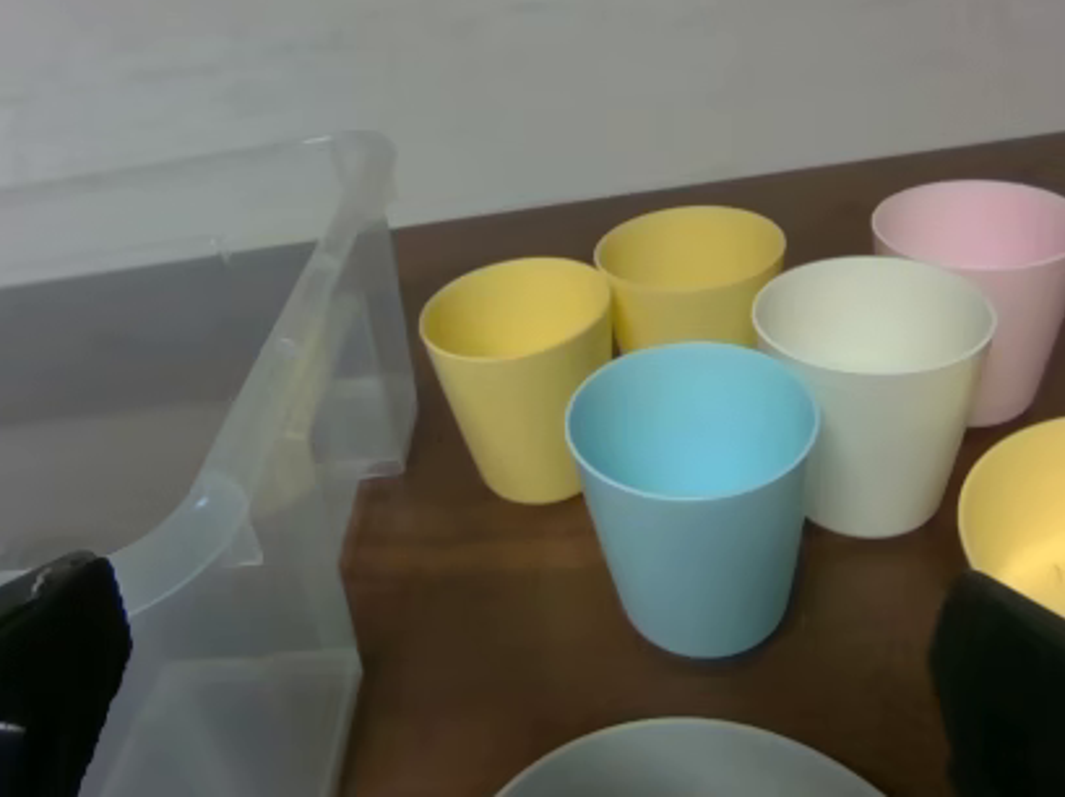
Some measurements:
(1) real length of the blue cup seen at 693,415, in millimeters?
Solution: 98 millimeters
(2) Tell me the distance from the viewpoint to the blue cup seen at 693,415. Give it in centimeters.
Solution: 28.7 centimeters
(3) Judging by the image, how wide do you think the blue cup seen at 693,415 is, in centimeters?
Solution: 6.1 centimeters
